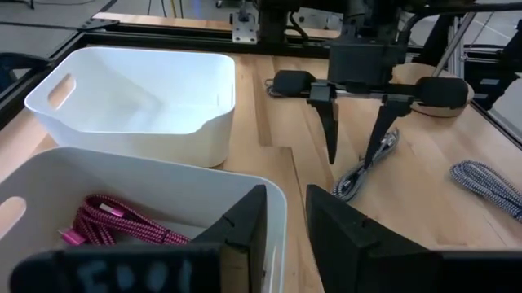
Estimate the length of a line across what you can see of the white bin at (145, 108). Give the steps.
Actual span ≈ 19.9 cm
Edge pixels: (37, 85), (232, 113)
Apparent span = sqrt((232 - 37)^2 + (113 - 85)^2) = 197 px
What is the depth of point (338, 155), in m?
0.367
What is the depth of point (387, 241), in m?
0.061
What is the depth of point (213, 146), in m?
0.292
